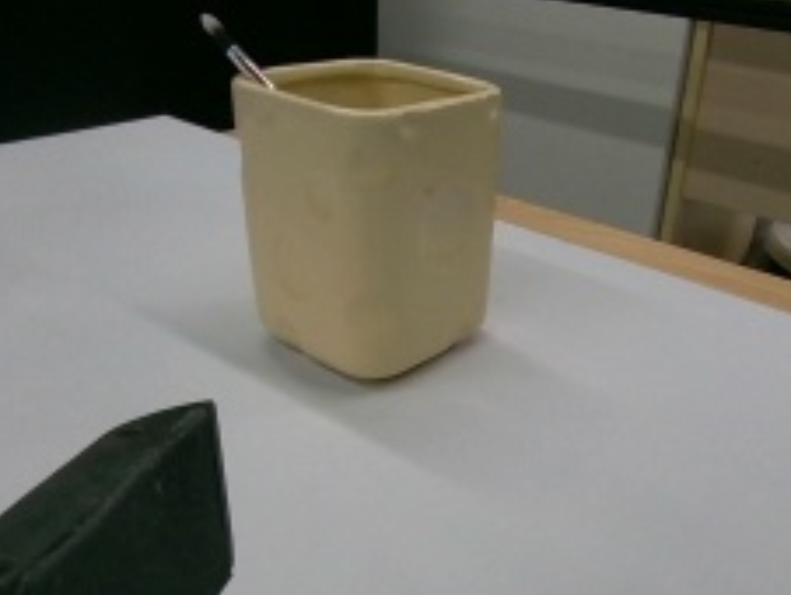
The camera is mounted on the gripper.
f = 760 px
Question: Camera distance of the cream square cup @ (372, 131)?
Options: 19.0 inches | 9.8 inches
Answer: 9.8 inches

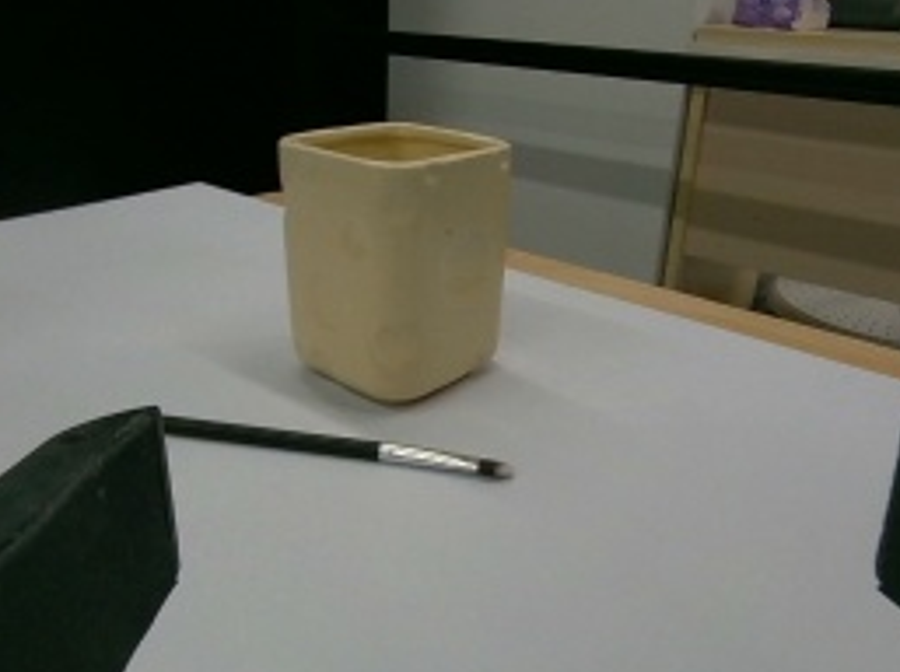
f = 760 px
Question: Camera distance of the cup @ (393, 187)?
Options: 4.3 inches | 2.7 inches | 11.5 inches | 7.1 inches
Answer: 11.5 inches

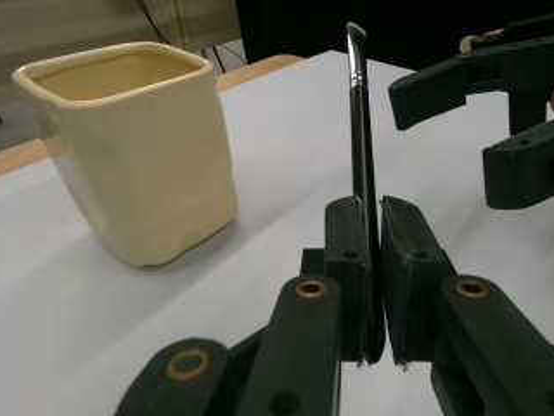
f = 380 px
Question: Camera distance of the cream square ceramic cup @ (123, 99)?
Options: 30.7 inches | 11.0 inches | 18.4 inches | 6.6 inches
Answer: 6.6 inches

